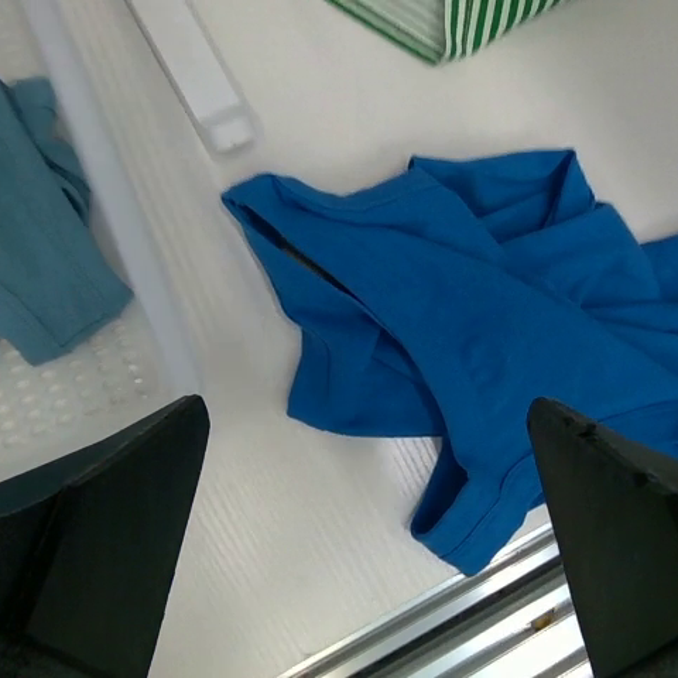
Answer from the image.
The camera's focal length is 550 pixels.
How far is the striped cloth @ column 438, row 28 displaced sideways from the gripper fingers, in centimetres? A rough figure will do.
right 4 centimetres

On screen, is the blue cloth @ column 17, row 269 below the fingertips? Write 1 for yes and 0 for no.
0

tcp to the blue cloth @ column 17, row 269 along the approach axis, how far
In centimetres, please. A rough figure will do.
13 centimetres

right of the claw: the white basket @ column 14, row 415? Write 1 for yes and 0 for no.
0

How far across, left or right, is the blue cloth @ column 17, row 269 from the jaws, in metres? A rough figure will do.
left 0.19 metres

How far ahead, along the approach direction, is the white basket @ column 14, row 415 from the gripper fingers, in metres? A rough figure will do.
0.09 metres

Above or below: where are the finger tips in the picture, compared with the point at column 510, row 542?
above

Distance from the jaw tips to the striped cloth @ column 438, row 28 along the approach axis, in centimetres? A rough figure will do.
32 centimetres

